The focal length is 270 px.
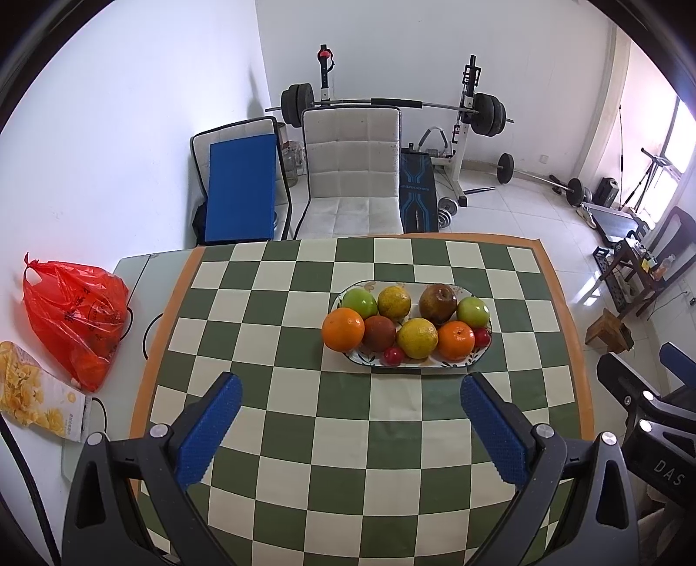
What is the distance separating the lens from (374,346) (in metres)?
0.381

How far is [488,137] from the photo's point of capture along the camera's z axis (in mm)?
1774

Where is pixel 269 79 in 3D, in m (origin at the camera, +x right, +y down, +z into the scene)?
(-0.618, -1.663, 1.488)

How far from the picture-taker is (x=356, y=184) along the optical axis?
108.2 cm

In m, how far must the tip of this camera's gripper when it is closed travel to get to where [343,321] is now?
0.231

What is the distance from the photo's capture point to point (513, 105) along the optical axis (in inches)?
57.20

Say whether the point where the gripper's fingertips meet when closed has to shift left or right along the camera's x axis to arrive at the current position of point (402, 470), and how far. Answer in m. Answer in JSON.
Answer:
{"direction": "right", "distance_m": 0.075}

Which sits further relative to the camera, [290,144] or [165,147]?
[290,144]

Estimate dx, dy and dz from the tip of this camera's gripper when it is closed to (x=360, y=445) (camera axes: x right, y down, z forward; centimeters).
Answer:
(1.6, 18.0, 20.7)

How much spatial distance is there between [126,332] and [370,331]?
1.804 feet

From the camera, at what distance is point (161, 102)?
2.004 feet

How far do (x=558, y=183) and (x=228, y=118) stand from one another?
2.833m

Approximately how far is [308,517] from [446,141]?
7.487 feet

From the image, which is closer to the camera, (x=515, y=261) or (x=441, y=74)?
(x=515, y=261)

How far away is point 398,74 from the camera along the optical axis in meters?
1.419

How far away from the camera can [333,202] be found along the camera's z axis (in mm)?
1115

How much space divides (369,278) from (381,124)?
29.00 inches

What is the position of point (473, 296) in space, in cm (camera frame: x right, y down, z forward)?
(21.6, 0.3, 43.0)

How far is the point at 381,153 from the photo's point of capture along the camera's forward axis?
3.169 ft

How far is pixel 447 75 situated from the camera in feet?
4.487

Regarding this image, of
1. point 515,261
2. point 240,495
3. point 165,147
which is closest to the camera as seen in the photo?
point 240,495

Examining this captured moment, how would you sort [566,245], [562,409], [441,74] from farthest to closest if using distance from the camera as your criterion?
[566,245] > [441,74] > [562,409]

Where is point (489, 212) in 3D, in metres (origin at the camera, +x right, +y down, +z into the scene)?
(1.031, -0.605, 1.702)

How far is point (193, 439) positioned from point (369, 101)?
6.161 ft

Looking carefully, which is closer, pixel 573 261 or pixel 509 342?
pixel 509 342

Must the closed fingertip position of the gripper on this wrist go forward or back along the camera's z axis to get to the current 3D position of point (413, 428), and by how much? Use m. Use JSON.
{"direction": "forward", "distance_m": 0.217}

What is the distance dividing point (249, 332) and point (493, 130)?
184.9cm
